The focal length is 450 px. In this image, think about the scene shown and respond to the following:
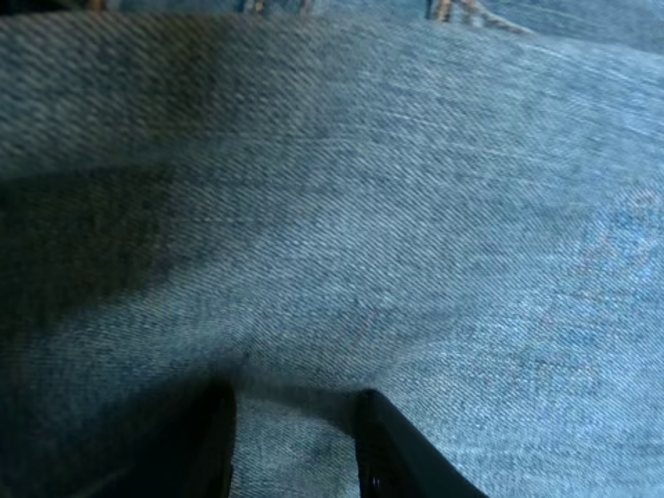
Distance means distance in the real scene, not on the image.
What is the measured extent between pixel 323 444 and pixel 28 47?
9.3cm

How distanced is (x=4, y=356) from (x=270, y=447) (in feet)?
0.178

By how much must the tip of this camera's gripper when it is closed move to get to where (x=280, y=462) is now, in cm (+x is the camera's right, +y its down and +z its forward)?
(-0.3, 1.3, 0.2)

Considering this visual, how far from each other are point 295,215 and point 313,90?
0.023 meters

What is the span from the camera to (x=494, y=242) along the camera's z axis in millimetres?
101

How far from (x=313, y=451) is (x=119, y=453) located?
0.040 meters

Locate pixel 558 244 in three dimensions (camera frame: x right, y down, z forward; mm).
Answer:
(51, -1, 106)

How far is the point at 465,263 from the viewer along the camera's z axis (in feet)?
0.327

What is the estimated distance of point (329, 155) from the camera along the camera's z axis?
0.085m

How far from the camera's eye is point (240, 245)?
0.272 feet

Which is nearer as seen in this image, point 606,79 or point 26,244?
point 26,244

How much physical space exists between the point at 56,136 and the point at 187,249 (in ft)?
0.092

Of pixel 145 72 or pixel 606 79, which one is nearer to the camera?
pixel 145 72

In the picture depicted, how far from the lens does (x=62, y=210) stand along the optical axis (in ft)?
0.235

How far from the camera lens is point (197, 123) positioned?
75 millimetres

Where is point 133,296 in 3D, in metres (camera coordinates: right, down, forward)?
(-0.036, 0.009, 0.078)

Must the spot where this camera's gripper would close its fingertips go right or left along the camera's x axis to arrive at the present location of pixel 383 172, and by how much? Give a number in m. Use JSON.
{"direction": "right", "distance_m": 0.018}

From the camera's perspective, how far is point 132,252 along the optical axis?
0.077 meters

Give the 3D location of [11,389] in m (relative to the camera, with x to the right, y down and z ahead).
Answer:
(-0.057, 0.025, 0.075)

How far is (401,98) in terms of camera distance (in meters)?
0.087

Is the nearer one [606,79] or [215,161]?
[215,161]

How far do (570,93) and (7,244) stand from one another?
11.2 cm

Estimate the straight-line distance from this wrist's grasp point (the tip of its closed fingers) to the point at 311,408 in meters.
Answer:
0.004

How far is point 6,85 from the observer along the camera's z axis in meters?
0.065
